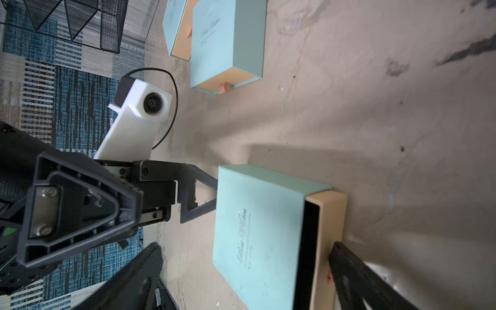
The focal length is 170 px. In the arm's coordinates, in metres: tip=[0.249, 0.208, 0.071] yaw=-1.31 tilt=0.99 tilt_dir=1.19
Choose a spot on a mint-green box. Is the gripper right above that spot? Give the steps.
Mint-green box: pixel (228, 22)
Going straight down, the gripper lands at: (278, 240)
Gap right in the picture ≈ -0.050 m
Gap up in the picture ≈ 0.163 m
Picture right, in the arm's axes = (cos(yaw), sin(yaw)) = (cos(-1.31), sin(-1.31)) = (0.258, -0.966)
Picture up, in the arm's axes = (-sin(yaw), cos(yaw)) = (0.966, 0.258)
Move = gap right · picture right + gap up · picture up = -0.050 · (0.258, -0.966) + 0.163 · (0.966, 0.258) = (0.145, 0.090) m
Target = tip + move = (0.249, 0.208) + (0.145, 0.090) = (0.394, 0.298) m
Length of the move = √(0.145² + 0.090²) = 0.171 m
Lined up (within 0.02 m)? 0.171 ≥ 0.02, so no
